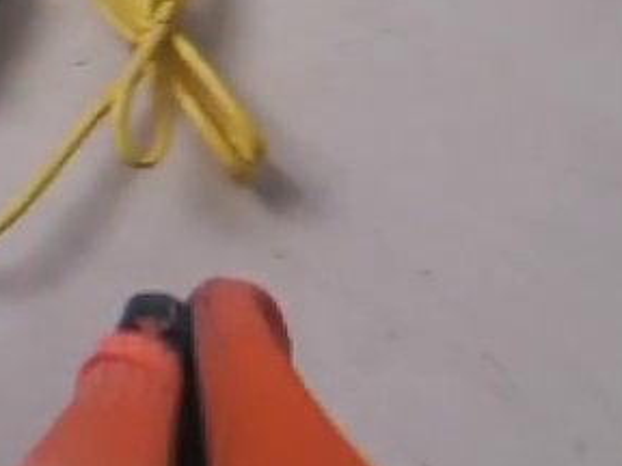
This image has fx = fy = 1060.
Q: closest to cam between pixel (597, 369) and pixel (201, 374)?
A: Pixel (201, 374)
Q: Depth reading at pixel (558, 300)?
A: 38.5 centimeters
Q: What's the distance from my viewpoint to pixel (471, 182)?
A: 39.0 centimeters
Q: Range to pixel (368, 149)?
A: 38.6 centimeters
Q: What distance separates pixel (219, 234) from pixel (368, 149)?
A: 6.3 centimeters
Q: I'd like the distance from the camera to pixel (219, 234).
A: 36.9 centimeters
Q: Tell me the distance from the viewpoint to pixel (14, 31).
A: 37.2 centimeters
